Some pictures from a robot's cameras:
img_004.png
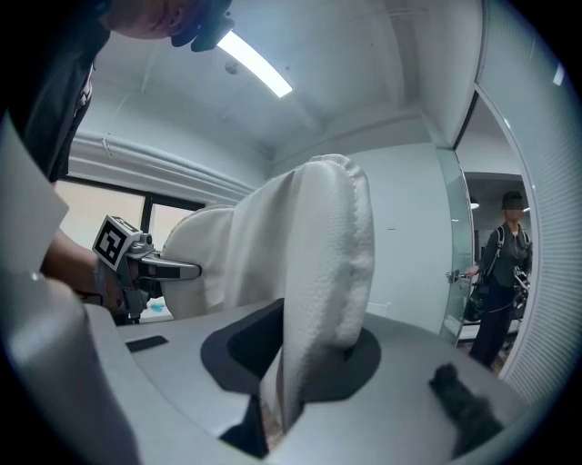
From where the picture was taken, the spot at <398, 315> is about 124 centimeters away.
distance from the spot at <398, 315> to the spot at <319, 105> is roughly 340 centimeters
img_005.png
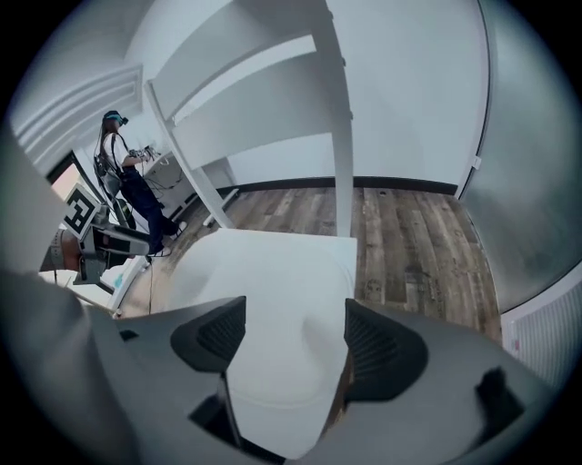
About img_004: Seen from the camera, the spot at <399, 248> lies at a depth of 136 centimeters.
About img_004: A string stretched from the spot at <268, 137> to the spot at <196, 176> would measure 182 centimeters.
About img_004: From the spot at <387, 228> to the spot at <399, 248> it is 27 centimeters.
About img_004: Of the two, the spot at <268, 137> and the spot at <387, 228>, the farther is the spot at <268, 137>.
